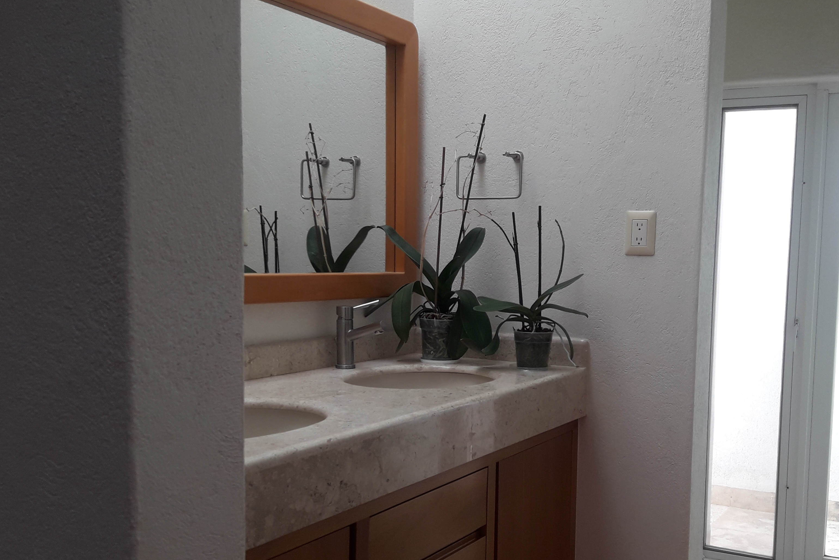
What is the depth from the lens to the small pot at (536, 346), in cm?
253.2
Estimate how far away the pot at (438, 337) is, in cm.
264.1
